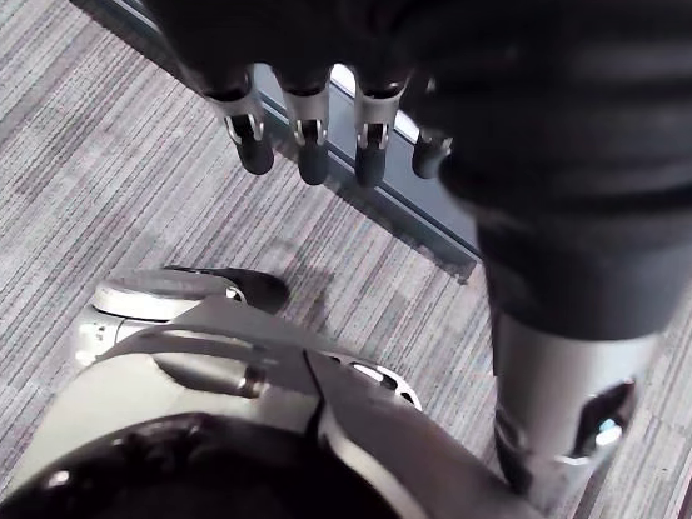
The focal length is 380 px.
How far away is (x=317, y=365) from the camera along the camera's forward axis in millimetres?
135

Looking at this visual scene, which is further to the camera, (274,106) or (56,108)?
(56,108)

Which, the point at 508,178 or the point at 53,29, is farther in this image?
the point at 53,29

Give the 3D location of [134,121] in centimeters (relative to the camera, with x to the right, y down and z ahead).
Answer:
(-30.1, -19.6, 55.4)

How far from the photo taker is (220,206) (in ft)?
1.851

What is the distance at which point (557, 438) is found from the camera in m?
0.082

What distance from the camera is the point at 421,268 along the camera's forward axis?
0.600 meters

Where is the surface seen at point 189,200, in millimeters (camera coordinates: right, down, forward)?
(-226, -85, 558)

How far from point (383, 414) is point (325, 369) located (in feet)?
0.098

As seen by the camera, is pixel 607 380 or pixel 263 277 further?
pixel 263 277

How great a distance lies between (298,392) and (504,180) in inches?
3.33

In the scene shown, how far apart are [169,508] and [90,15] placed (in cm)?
70.0

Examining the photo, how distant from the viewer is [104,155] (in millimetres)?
543

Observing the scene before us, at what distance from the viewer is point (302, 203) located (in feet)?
1.920

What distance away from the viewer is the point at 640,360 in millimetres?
71

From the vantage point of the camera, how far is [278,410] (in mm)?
108

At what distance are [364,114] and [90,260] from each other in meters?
0.518

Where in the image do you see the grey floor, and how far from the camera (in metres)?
(58, 144), 0.533 metres
